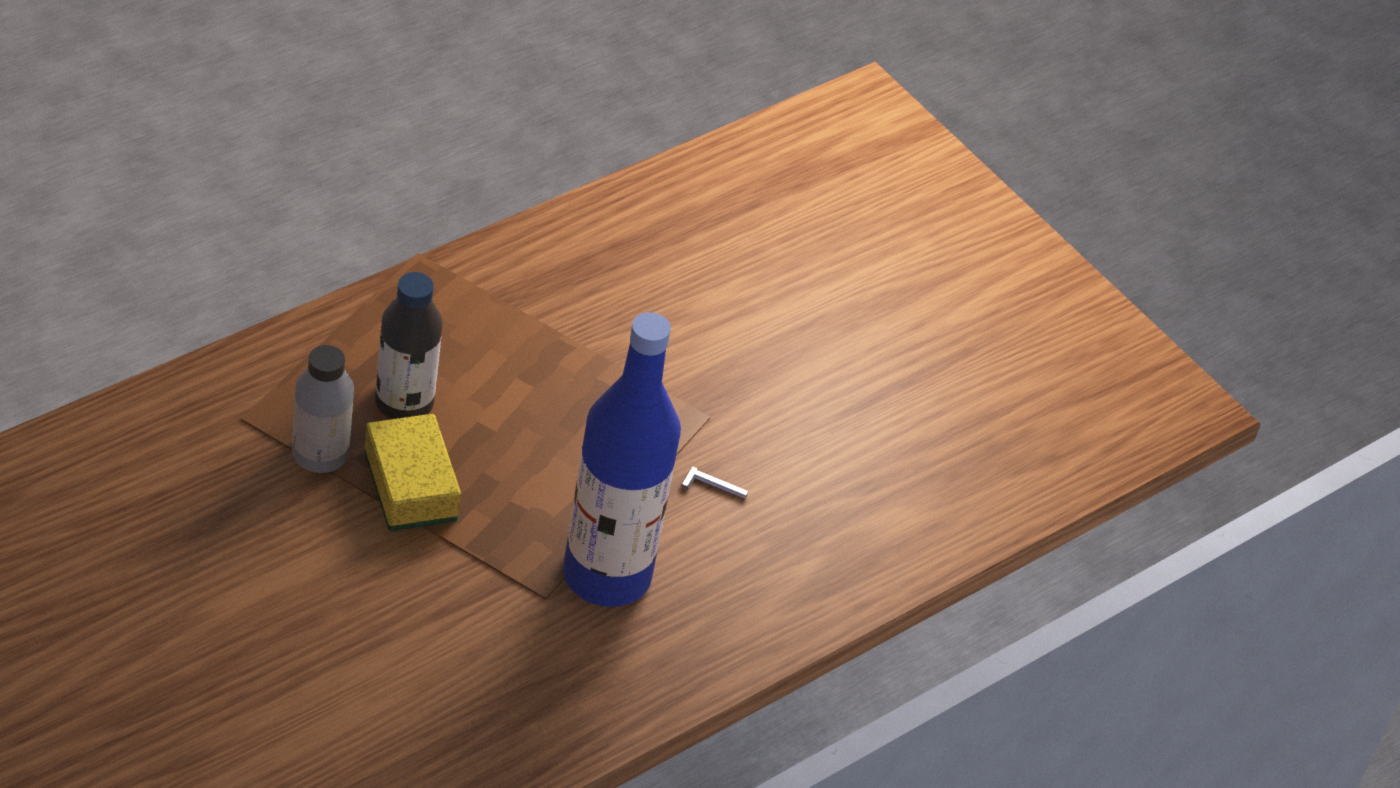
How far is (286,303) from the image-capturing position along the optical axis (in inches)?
147.81

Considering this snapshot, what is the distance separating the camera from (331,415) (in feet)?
8.657

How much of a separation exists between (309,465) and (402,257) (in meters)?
1.169

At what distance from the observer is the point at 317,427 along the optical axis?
2648 mm

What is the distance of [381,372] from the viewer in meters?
2.714

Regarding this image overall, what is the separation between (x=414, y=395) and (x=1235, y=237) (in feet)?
5.400

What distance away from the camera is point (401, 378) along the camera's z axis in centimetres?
270.2

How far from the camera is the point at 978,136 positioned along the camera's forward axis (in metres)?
4.123

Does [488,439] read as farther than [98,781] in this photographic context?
Yes

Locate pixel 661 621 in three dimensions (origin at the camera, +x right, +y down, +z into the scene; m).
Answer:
(-0.032, 0.190, 2.634)

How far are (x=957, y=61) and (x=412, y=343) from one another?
170.5cm

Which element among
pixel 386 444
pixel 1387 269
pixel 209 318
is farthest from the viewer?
pixel 1387 269

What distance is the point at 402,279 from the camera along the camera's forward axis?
8.715ft

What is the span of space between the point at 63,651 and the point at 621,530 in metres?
0.458

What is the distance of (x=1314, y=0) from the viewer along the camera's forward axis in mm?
4411

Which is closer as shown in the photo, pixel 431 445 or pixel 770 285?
pixel 431 445

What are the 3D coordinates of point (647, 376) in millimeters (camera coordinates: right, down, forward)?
(-41, -14, 2460)
